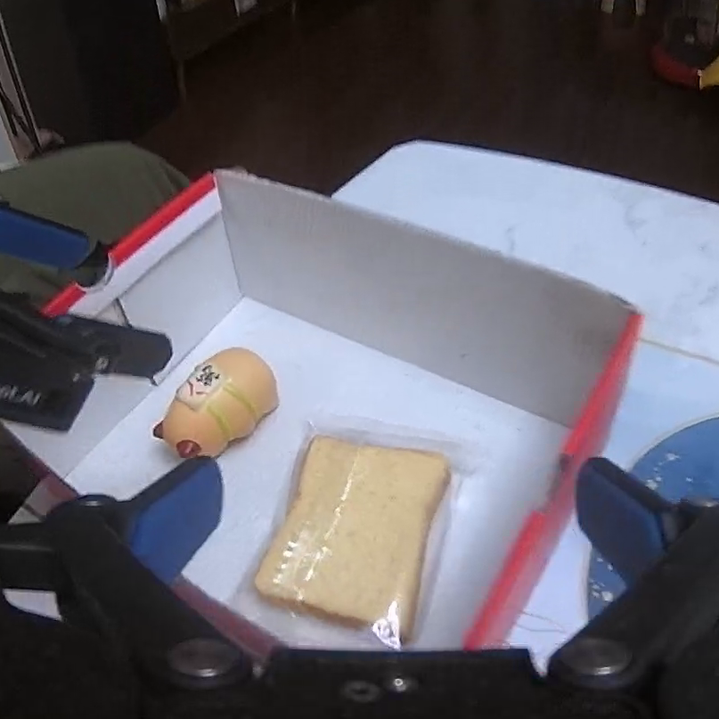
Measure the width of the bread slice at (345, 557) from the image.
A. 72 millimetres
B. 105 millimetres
A
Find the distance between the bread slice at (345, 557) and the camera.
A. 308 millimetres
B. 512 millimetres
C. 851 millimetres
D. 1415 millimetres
A
